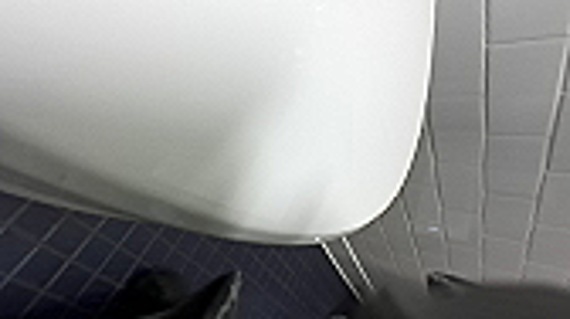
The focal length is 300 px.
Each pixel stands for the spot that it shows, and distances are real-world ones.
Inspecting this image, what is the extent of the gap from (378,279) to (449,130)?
85.2cm

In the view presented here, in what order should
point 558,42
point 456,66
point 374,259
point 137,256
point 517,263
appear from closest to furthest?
point 558,42 < point 456,66 < point 137,256 < point 517,263 < point 374,259

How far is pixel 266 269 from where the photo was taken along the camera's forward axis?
2.839 feet

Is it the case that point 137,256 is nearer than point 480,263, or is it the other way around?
point 137,256

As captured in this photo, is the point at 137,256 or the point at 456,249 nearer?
the point at 137,256

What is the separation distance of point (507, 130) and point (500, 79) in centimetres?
8.9

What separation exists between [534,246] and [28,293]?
2.879 ft

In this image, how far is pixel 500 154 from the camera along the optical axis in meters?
0.47

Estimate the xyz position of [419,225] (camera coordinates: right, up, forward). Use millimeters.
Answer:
(338, -141, 737)

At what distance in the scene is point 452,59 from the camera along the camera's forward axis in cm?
39.4

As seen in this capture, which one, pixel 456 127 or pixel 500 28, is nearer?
pixel 500 28

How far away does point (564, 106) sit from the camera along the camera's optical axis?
37.5 cm

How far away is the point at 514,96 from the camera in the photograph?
39.5 cm

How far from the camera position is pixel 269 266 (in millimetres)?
876

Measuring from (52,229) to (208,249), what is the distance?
314 mm

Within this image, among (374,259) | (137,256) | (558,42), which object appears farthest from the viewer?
(374,259)

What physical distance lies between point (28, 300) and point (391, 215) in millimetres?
720

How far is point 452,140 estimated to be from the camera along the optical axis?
0.49m

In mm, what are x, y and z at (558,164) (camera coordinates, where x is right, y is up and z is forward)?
(405, 5, 437)

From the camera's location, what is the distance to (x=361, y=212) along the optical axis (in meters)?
0.18

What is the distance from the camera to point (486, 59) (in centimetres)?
37.5

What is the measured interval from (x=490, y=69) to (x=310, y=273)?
864 mm

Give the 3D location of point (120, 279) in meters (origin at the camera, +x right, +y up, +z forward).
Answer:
(-0.282, -0.198, 0.533)
